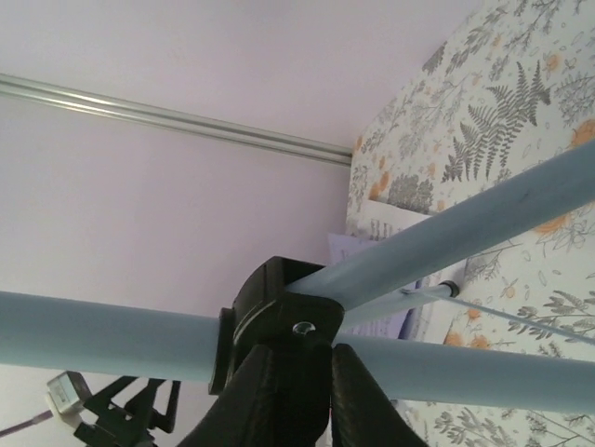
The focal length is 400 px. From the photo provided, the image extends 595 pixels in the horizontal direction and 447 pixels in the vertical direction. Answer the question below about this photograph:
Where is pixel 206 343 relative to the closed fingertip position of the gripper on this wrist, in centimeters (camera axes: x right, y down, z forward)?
(-2.7, -0.3, 1.2)

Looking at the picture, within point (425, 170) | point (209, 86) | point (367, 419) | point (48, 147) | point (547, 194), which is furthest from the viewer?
point (48, 147)

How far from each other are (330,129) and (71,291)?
0.557m

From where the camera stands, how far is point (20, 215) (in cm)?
69.9

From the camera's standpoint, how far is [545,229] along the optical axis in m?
0.309

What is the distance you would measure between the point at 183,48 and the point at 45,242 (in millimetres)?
416

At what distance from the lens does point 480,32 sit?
44.0 centimetres

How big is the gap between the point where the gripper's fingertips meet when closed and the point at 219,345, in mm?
26

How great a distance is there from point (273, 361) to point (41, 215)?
0.773 metres

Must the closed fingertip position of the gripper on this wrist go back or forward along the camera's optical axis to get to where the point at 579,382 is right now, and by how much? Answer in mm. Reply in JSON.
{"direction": "forward", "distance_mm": 37}

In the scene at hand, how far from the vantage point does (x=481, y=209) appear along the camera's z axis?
0.317 ft

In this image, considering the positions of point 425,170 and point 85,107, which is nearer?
point 425,170

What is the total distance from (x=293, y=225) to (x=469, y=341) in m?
0.483

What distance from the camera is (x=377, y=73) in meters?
0.594

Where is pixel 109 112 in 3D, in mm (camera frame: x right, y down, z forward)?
(-359, -212, 761)

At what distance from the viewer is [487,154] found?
0.394 meters

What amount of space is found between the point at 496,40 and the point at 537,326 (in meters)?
0.290

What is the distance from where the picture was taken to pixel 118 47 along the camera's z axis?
602 mm

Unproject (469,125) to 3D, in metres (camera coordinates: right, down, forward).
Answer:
(0.187, -0.107, 0.433)

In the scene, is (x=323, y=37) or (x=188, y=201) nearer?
(x=323, y=37)

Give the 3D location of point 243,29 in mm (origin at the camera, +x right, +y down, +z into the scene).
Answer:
(-73, -260, 537)

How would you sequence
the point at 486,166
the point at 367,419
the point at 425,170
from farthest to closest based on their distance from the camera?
the point at 425,170
the point at 486,166
the point at 367,419

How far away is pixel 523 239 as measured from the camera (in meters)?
0.328

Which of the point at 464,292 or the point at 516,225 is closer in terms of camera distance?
the point at 516,225

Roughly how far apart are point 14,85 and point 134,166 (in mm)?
251

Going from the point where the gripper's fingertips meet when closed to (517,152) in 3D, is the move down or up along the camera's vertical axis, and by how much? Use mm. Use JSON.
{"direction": "up", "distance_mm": 98}

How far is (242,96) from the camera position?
0.700 m
